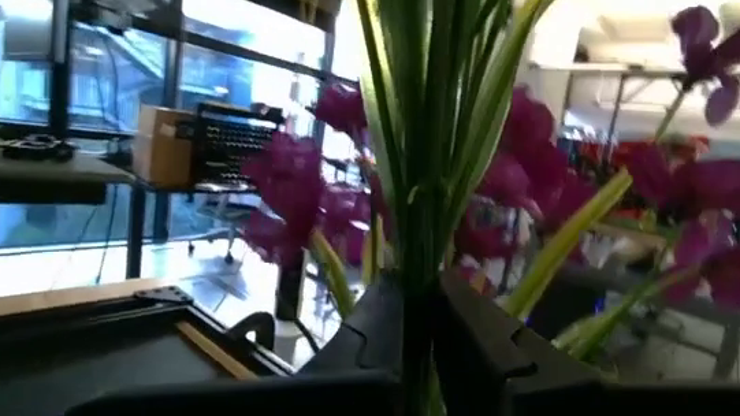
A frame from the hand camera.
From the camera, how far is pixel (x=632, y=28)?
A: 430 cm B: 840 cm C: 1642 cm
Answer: A: 430 cm
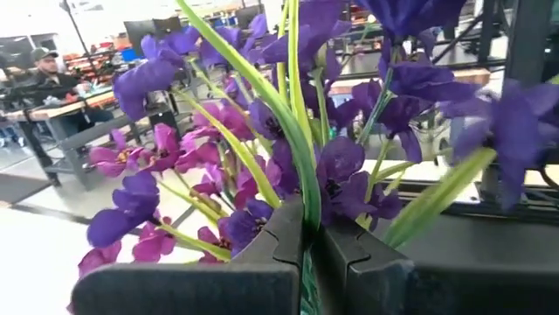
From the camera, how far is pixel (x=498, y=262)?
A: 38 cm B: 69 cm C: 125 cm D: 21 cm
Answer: A: 38 cm
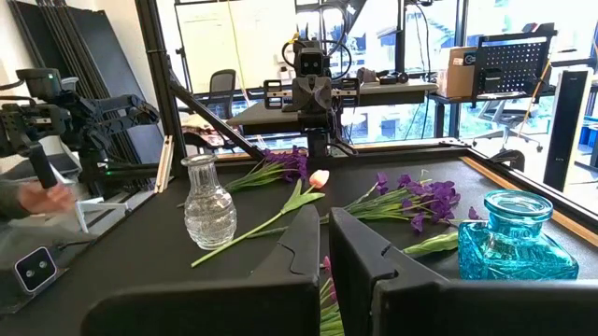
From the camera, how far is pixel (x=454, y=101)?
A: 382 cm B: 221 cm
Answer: B: 221 cm
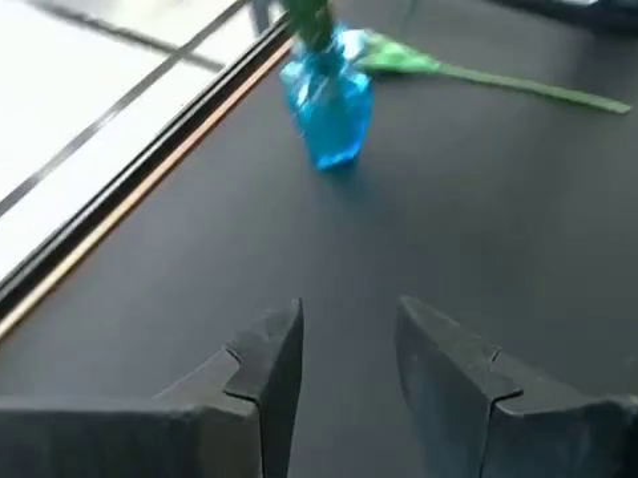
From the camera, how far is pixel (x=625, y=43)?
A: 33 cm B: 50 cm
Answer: B: 50 cm
